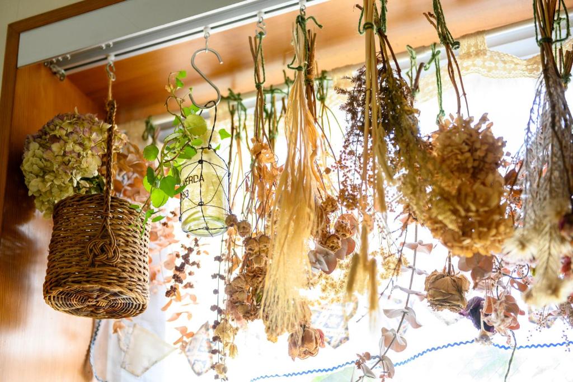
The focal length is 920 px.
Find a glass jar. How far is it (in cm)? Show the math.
Location: (205, 192)
Edges: (202, 236), (209, 132)
Span in pixels = sqrt((209 - 202)**2 + (236 - 132)**2) = 104 px
True span ~ 14.1 cm
Depth = focal length * true span / span in pixels = 920 * 14.1 / 104 = 124.7 cm
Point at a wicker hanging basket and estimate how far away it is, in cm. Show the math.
Location: (98, 251)
Edges: (95, 316), (109, 100)
Span in pixels = sqrt((109 - 95)**2 + (316 - 100)**2) = 216 px
True span ~ 28.3 cm
Depth = focal length * true span / span in pixels = 920 * 28.3 / 216 = 120.5 cm
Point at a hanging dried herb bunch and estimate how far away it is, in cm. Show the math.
Location: (291, 207)
Edges: (280, 333), (303, 15)
Span in pixels = sqrt((303 - 280)**2 + (333 - 15)**2) = 319 px
True span ~ 38.4 cm
Depth = focal length * true span / span in pixels = 920 * 38.4 / 319 = 110.7 cm
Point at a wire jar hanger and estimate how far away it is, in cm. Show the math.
Location: (203, 75)
Edges: (205, 27), (206, 109)
Span in pixels = sqrt((206 - 205)**2 + (109 - 27)**2) = 82 px
True span ~ 11.5 cm
Depth = focal length * true span / span in pixels = 920 * 11.5 / 82 = 129.0 cm
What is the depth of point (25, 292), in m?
1.27
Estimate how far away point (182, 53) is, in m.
1.38
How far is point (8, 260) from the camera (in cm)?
126.0
